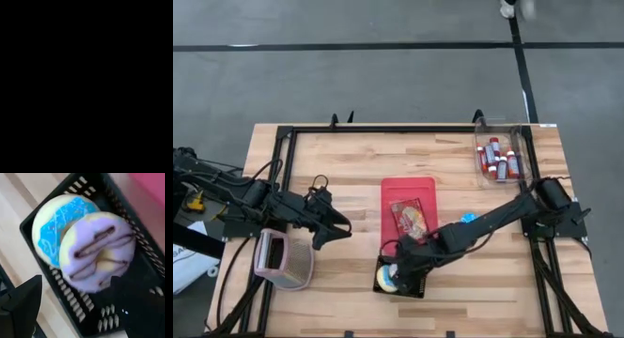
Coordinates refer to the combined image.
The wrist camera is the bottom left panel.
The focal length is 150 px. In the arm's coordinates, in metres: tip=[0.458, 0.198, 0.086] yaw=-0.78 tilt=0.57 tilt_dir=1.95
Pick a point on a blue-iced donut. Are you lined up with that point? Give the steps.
Blue-iced donut: pixel (54, 225)
Going straight down, the gripper lands at: (92, 273)
Gap right in the picture ≈ -0.037 m
Gap up in the picture ≈ 0.043 m
Picture right, in the arm's axes = (cos(yaw), sin(yaw)) = (cos(-0.78), sin(-0.78)) = (0.711, -0.703)
Picture up, in the arm's axes = (-sin(yaw), cos(yaw)) = (0.703, 0.711)
Move = gap right * picture right + gap up * picture up = -0.037 * (0.711, -0.703) + 0.043 * (0.703, 0.711) = (0.004, 0.057) m
Target = tip + move = (0.458, 0.198) + (0.004, 0.057) = (0.462, 0.255) m
Distance to move = sqrt(0.004^2 + 0.057^2) = 0.057 m
Lined up (within 0.02 m)? 0.057 >= 0.02, so no
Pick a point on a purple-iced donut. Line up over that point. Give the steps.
Purple-iced donut: pixel (99, 255)
Going straight down, the gripper lands at: (92, 273)
Gap right in the picture ≈ 0.003 m
Gap up in the picture ≈ 0.016 m
Picture right, in the arm's axes = (cos(yaw), sin(yaw)) = (cos(-0.78), sin(-0.78)) = (0.711, -0.703)
Picture up, in the arm's axes = (-sin(yaw), cos(yaw)) = (0.703, 0.711)
Move = gap right * picture right + gap up * picture up = 0.003 * (0.711, -0.703) + 0.016 * (0.703, 0.711) = (0.013, 0.009) m
Target = tip + move = (0.458, 0.198) + (0.013, 0.009) = (0.471, 0.207) m
Distance to move = sqrt(0.013^2 + 0.009^2) = 0.016 m
Lined up to begin with (within 0.02 m)? 0.016 < 0.02, so yes
